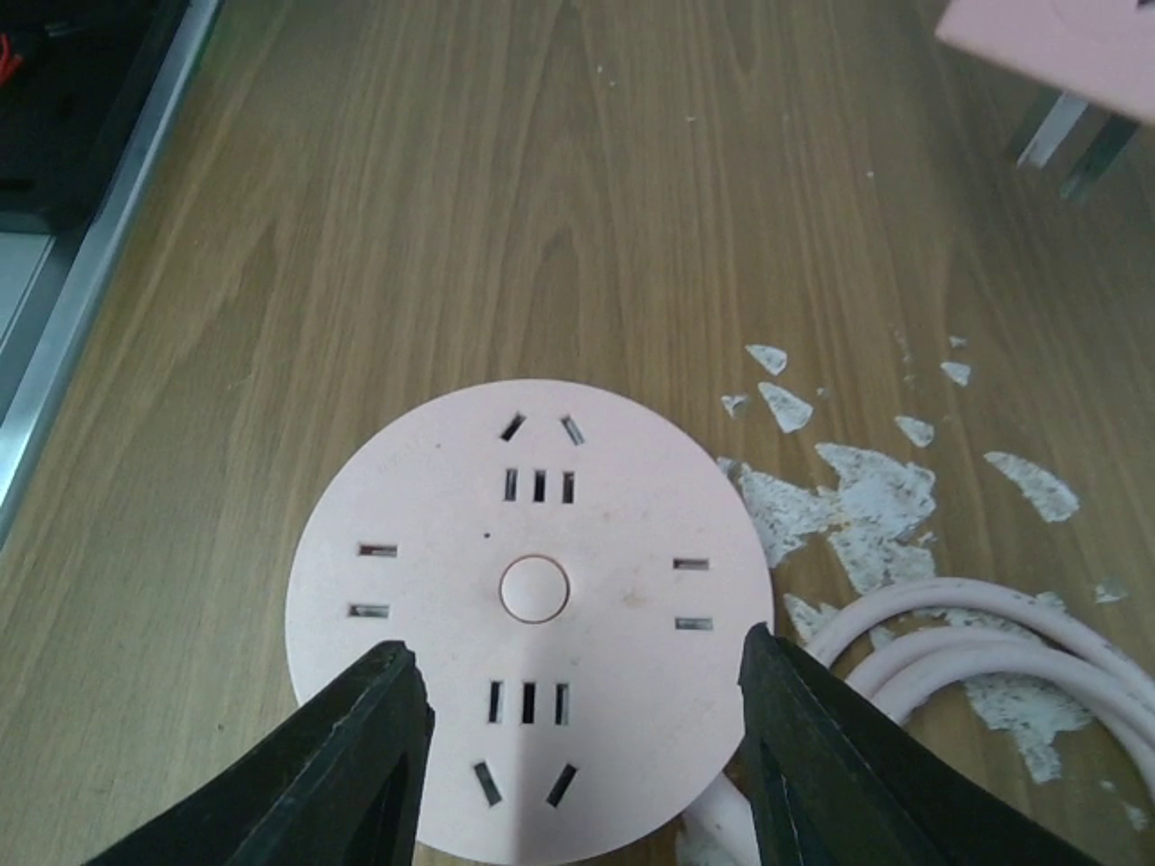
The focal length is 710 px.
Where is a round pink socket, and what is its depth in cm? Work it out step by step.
Pixel: (536, 614)
Edge pixels: (380, 434), (693, 798)
Size in pixels = sqrt((693 - 380)**2 + (798 - 434)**2) = 480 px
True size ~ 9.8 cm
Distance = focal length * true size / size in pixels = 710 * 9.8 / 480 = 14.5 cm
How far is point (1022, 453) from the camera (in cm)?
20.2
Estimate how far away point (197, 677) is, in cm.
15.9
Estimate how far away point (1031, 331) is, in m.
0.22
